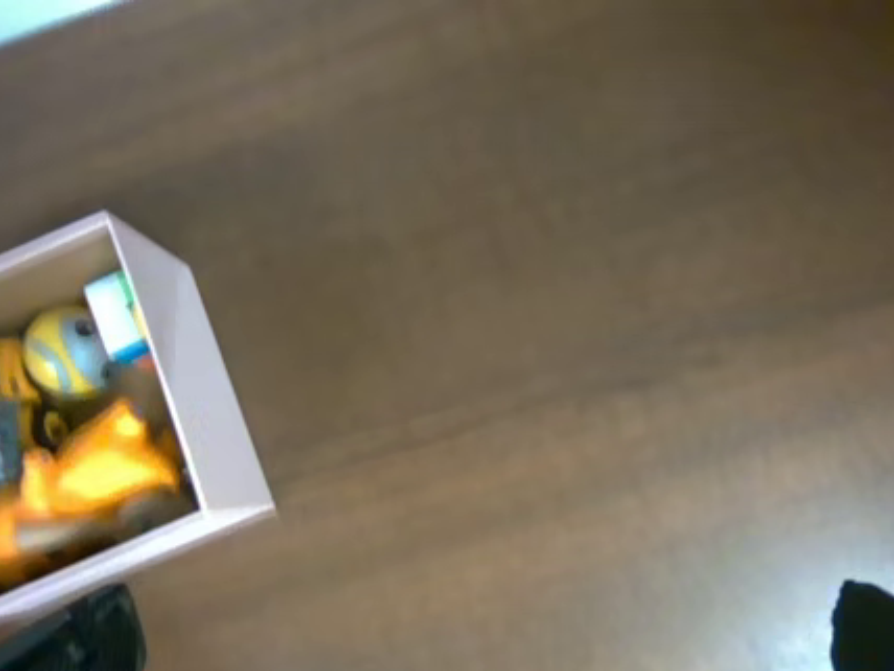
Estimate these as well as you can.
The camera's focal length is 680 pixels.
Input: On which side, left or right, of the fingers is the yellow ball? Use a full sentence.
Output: Relative to the gripper, the yellow ball is on the left.
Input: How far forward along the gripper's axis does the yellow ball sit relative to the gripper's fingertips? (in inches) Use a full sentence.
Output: The along-axis distance from the fingertips to the yellow ball works out to 12.6 in.
